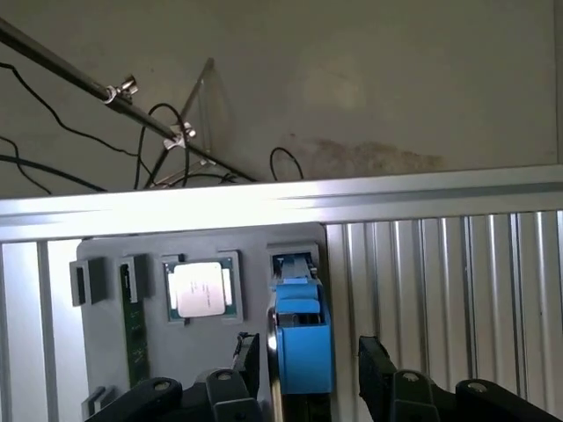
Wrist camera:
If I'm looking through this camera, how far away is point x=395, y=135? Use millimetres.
Somewhere near 1133 millimetres.

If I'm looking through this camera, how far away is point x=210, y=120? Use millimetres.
Somewhere near 1132 millimetres.

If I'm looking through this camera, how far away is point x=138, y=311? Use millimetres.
Somewhere near 277 millimetres.

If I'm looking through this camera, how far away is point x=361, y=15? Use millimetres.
Somewhere near 1146 millimetres.

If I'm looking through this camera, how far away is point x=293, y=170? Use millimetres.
Somewhere near 1131 millimetres.

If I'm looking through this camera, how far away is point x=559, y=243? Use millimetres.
Somewhere near 290 millimetres.

